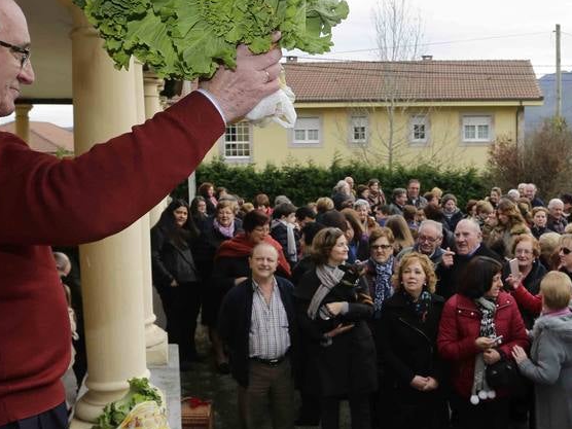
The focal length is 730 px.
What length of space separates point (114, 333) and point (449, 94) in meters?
30.1

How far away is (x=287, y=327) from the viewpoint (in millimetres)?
6041

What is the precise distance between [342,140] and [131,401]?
28.8m

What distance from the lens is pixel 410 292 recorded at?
573cm

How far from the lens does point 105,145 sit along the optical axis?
54.1 inches

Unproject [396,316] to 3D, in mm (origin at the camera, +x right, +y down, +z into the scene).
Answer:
(879, 803, 5730)

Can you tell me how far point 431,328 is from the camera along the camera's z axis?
570 cm

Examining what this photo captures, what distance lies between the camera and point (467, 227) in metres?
6.58

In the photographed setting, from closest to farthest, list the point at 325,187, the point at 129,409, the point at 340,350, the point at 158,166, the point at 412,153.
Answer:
the point at 158,166 < the point at 129,409 < the point at 340,350 < the point at 325,187 < the point at 412,153

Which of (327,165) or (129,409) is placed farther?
(327,165)

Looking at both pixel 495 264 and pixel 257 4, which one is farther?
pixel 495 264

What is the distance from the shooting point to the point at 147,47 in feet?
5.54

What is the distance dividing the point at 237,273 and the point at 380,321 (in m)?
2.30

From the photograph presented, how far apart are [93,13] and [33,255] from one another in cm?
58

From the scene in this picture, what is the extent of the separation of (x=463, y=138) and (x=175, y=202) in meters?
24.1

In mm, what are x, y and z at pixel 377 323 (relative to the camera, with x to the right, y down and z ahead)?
(802, 948, 6350)

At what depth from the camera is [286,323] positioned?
6042mm

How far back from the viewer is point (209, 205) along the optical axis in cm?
1288

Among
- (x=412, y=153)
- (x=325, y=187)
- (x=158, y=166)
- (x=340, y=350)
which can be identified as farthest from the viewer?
(x=412, y=153)

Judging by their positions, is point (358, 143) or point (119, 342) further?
point (358, 143)

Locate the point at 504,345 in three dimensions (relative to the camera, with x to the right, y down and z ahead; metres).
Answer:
(1.63, 0.98, 5.29)

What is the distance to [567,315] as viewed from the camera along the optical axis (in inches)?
196

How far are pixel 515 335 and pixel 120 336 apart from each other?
2776 millimetres
